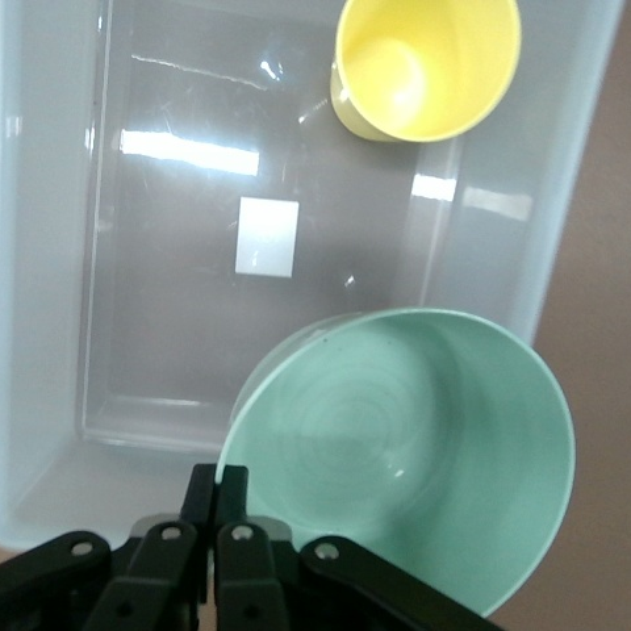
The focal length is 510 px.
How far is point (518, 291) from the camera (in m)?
0.233
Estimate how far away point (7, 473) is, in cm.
25.2
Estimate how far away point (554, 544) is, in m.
0.362
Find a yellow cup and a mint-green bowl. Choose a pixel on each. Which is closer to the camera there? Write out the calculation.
Yellow cup: at (423, 69), depth ≈ 28.7 cm
Mint-green bowl: at (409, 433), depth ≈ 20.3 cm
Comparison: 20.3 < 28.7
Closer to the camera: mint-green bowl
